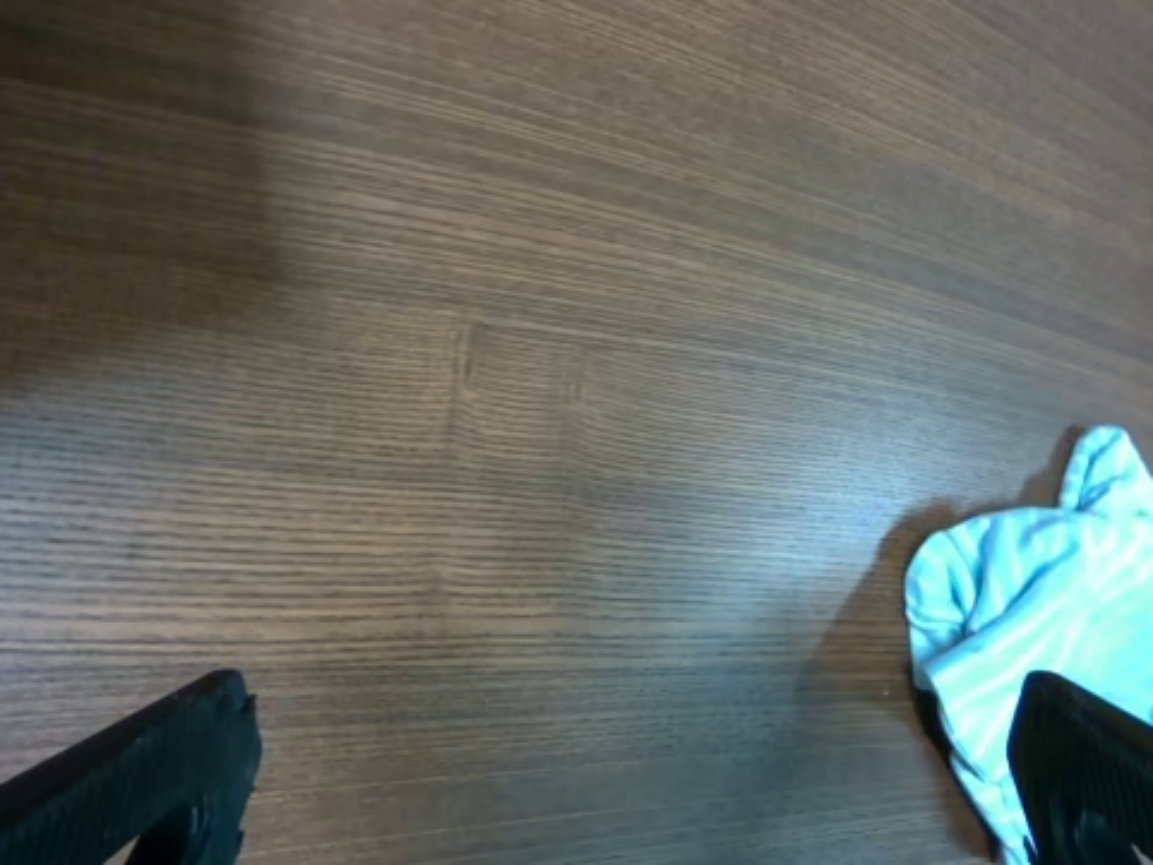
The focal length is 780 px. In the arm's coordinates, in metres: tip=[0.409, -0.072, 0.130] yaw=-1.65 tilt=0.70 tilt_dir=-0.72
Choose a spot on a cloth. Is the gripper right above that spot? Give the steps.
Cloth: at (1106, 589)
Going straight down, the gripper lands at: (407, 589)
Offset right in the picture ~ 0.292 m
Offset up in the picture ~ -0.010 m
Picture right, in the arm's axes = (cos(yaw), sin(yaw)) = (cos(-1.65), sin(-1.65)) = (-0.079, -0.997)
Picture up, in the arm's axes = (-sin(yaw), cos(yaw)) = (0.997, -0.079)
Move = offset right * picture right + offset up * picture up = 0.292 * (-0.079, -0.997) + (-0.010) * (0.997, -0.079) = (-0.033, -0.290) m
New position = tip + move = (0.409, -0.072) + (-0.033, -0.290) = (0.376, -0.362) m
Distance to move = sqrt((-0.033)**2 + (-0.290)**2) = 0.292 m
Lined up (within 0.02 m)? 0.292 >= 0.02, so no
